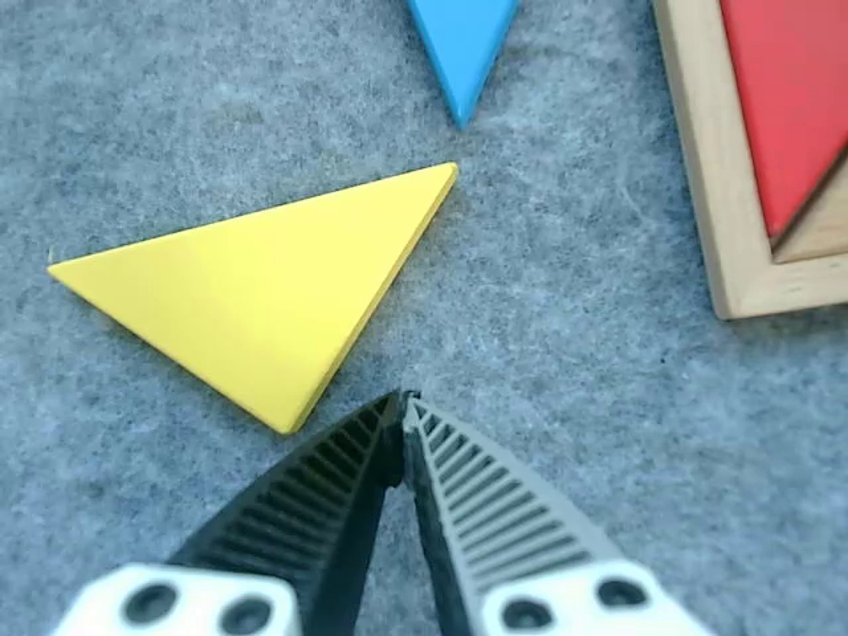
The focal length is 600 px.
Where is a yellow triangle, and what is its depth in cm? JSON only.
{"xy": [266, 298], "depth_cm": 12.5}
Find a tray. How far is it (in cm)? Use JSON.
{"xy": [702, 174], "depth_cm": 11.7}
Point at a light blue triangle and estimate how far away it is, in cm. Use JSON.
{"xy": [463, 40], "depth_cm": 12.4}
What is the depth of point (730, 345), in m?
0.123
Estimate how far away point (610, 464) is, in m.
0.124
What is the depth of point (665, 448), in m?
0.123
